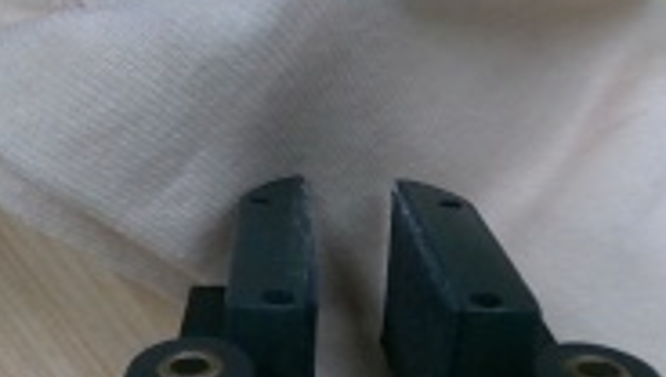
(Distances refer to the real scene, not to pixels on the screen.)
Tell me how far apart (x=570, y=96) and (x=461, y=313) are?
0.219ft

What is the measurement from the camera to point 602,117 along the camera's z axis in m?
0.127

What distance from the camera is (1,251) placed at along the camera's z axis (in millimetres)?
122

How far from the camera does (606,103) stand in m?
0.128

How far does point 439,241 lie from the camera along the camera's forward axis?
0.276 feet

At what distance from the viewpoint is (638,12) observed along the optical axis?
14.5cm

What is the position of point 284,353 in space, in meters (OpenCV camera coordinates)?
(-0.005, 0.015, 0.070)

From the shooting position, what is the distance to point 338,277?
104 mm

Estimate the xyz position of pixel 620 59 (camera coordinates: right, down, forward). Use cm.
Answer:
(4.7, -2.1, 13.3)

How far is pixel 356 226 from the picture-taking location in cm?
10.7

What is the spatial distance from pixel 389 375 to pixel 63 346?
50mm

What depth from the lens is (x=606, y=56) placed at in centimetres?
13.2

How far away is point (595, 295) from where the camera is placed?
10.8cm

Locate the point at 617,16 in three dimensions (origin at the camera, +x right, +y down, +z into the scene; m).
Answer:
(0.047, -0.028, 0.135)
